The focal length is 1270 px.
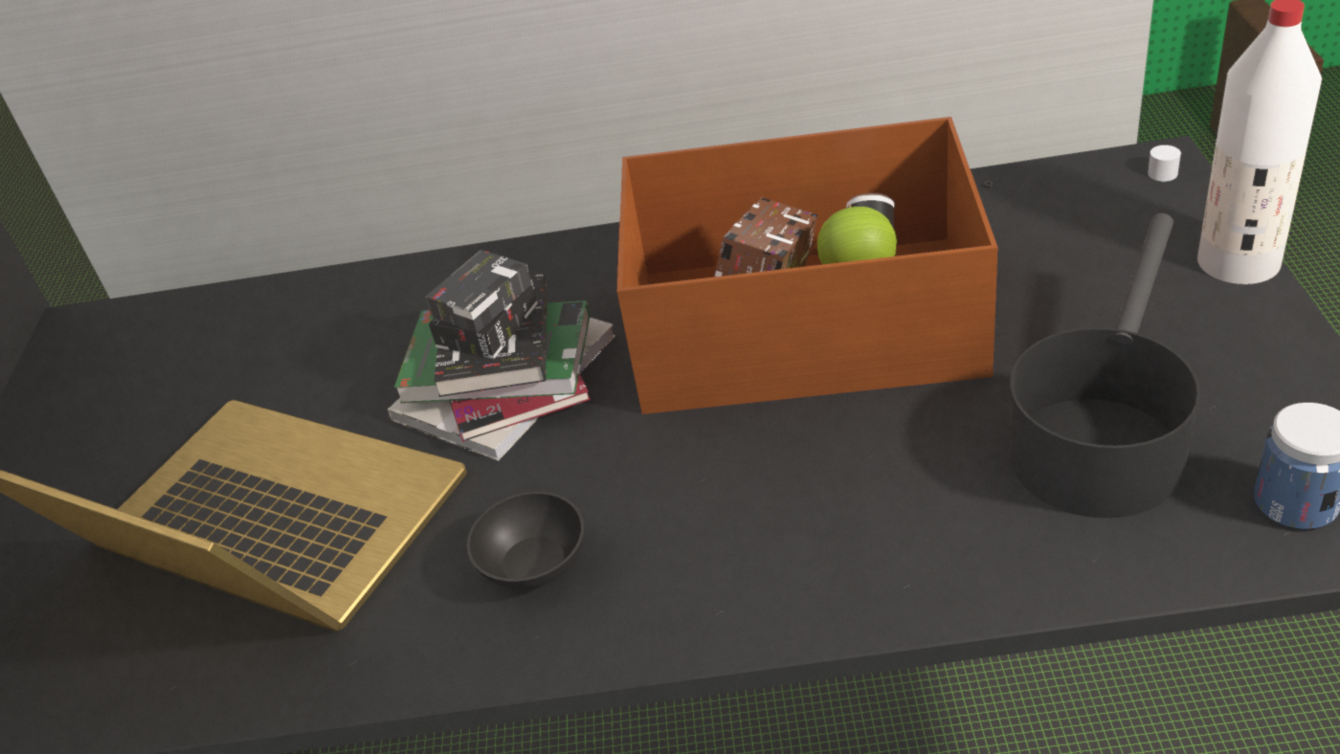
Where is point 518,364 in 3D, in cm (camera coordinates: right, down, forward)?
(-16.3, -1.4, 136.8)

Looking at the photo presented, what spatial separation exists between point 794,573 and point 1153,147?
32.86 inches

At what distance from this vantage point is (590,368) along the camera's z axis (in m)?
1.47

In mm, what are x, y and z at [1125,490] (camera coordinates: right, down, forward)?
(418, 104, 1171)

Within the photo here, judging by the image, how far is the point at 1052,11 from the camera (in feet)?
5.73

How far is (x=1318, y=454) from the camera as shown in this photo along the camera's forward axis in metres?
1.09

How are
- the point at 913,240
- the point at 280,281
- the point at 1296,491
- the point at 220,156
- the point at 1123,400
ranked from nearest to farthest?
the point at 1296,491 < the point at 1123,400 < the point at 913,240 < the point at 280,281 < the point at 220,156

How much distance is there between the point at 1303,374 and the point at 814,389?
49.8 centimetres

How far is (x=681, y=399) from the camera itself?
4.536ft

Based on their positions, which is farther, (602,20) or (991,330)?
(602,20)

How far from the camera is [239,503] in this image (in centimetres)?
135.8

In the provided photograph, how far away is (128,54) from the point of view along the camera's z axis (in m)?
1.70

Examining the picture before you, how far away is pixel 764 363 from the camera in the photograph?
53.14 inches

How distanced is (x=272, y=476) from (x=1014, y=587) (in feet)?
2.57

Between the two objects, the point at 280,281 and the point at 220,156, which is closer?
the point at 280,281

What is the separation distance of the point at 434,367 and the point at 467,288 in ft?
0.35

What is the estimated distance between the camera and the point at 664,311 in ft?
4.28

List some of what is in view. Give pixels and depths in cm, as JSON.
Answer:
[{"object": "bottle", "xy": [1260, 151], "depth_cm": 131.6}, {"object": "box", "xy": [479, 291], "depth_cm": 136.9}]
